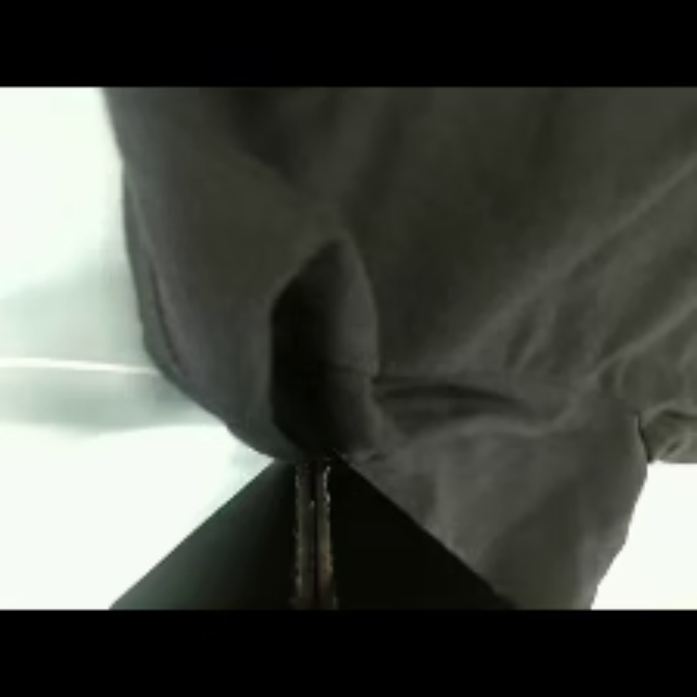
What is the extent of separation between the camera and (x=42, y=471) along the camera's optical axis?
0.488 ft

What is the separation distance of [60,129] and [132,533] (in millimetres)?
95

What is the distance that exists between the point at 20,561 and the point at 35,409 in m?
0.042

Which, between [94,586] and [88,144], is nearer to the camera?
[88,144]

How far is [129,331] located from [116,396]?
15mm

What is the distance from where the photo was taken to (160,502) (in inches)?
6.65

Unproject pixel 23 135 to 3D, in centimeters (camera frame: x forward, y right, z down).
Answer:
(11.1, -4.5, -3.3)

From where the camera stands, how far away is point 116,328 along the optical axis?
0.137 metres

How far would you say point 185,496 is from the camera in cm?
17.1

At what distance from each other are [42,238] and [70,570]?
0.275ft

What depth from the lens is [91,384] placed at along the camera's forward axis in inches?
5.59

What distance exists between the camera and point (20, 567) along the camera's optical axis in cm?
16.2

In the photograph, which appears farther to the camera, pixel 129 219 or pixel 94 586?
pixel 94 586

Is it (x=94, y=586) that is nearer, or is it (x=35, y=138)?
(x=35, y=138)

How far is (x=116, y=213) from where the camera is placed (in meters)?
0.125

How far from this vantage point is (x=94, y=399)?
0.144 m

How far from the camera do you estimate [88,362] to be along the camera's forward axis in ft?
0.456

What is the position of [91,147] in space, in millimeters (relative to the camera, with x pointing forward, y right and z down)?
(116, -36, -33)

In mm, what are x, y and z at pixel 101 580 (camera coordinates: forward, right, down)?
(176, -53, 52)

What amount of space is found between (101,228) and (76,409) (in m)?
0.038
